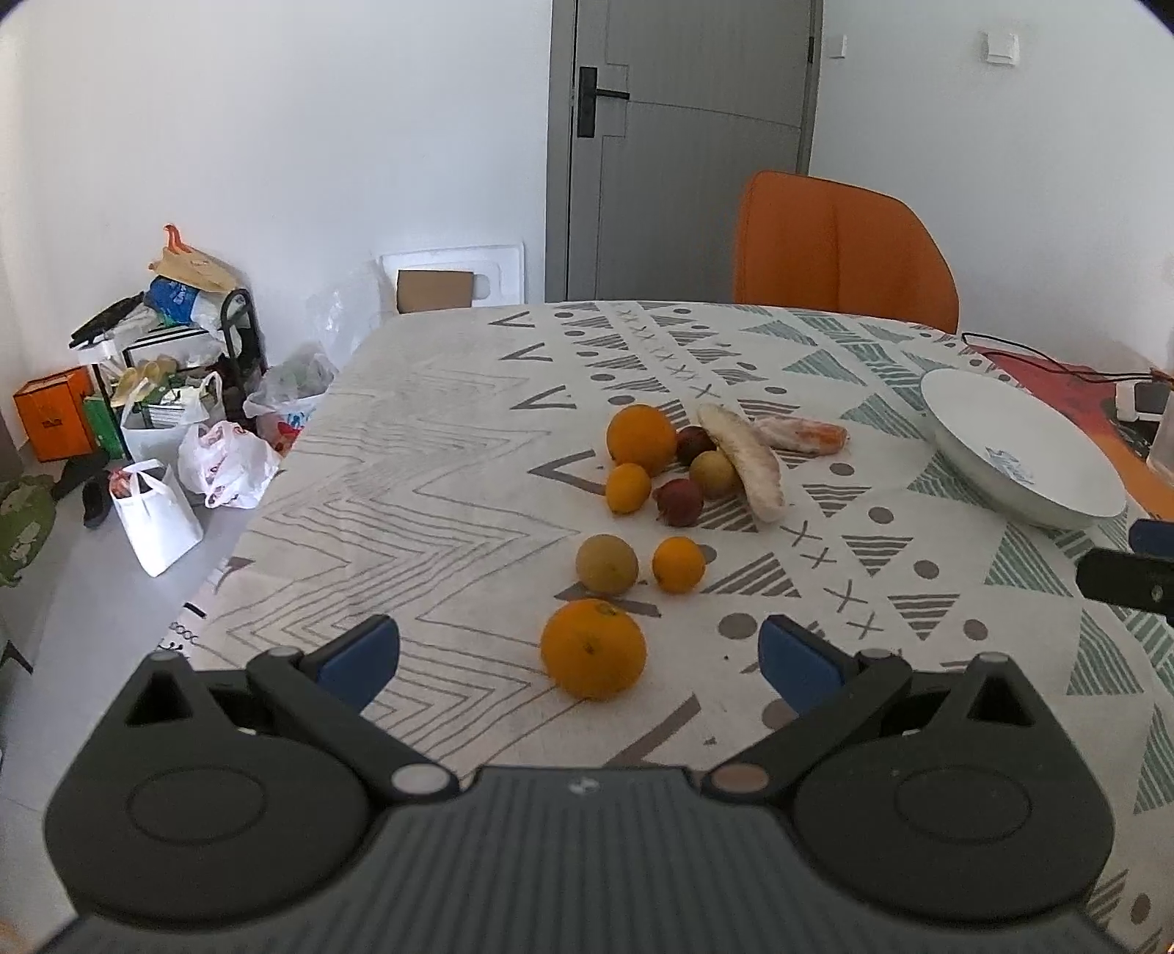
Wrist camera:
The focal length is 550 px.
Now determine: the small yellow fruit seen at (629,485) or the white plate, which is farther from the camera?
I'd go with the white plate.
Is the small yellow fruit seen at (629,485) more than 10 mm in width? Write 1 for yes and 0 for no.
1
Length of the straight line joining the white plate seen at (1012,445) and the small yellow fruit seen at (629,485), in mm?
Best guess: 355 mm.
